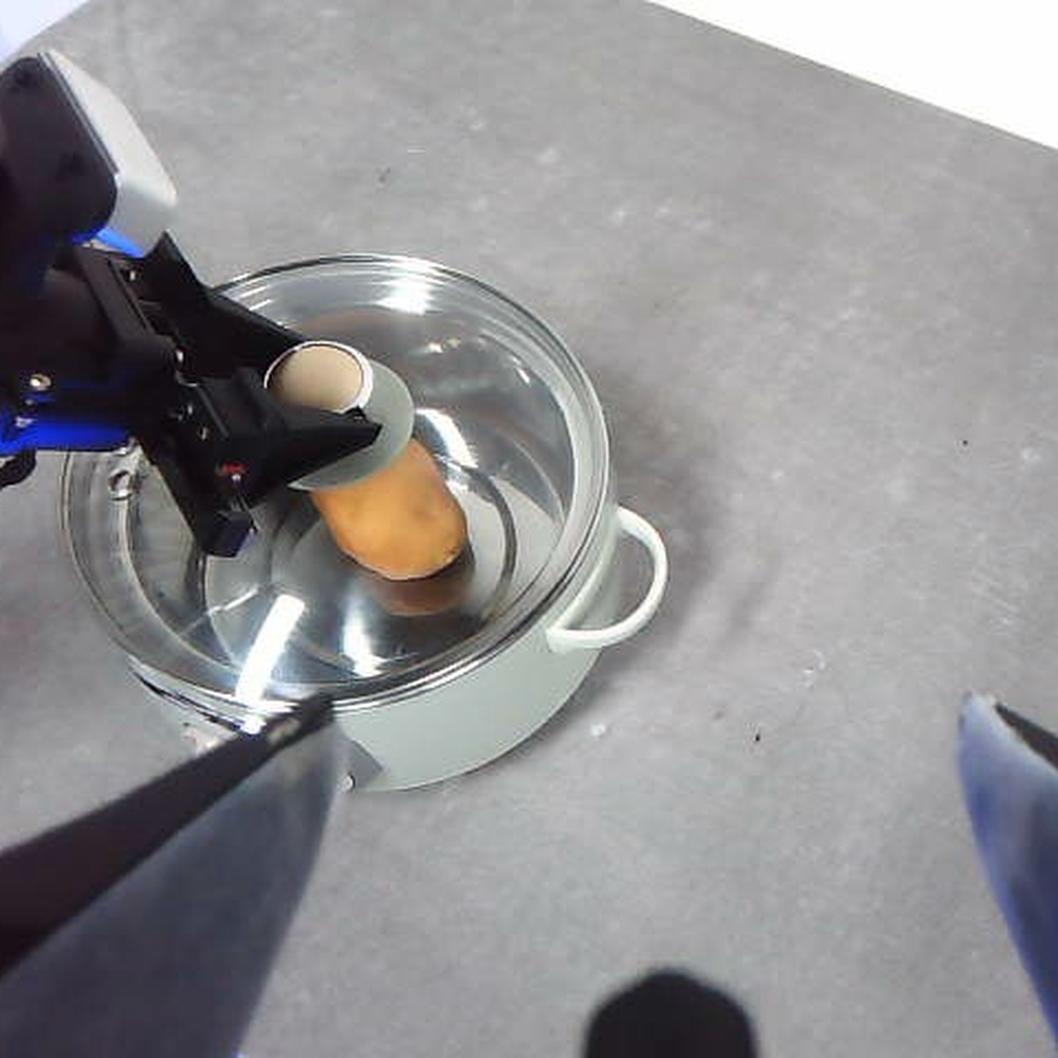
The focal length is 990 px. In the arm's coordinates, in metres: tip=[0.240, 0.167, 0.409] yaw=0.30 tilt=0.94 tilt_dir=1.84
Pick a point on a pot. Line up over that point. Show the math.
Pot: at (448, 666)
Going straight down, the gripper lands at: (602, 1032)
Error right in the picture ≈ -0.071 m
Error up in the picture ≈ 0.119 m
Picture right, in the arm's axes = (cos(yaw), sin(yaw)) = (cos(0.30), sin(0.30)) = (0.955, 0.296)
Picture up, in the arm's axes = (-sin(yaw), cos(yaw)) = (-0.296, 0.955)
Move = error right × picture right + error up × picture up = -0.071 × (0.955, 0.296) + 0.119 × (-0.296, 0.955) = (-0.103, 0.093) m
Target = tip + move = (0.240, 0.167) + (-0.103, 0.093) = (0.137, 0.260) m
Length of the move = √((-0.103)² + 0.093²) = 0.139 m
Lined up to begin with (within 0.02 m)? 0.139 ≥ 0.02, so no
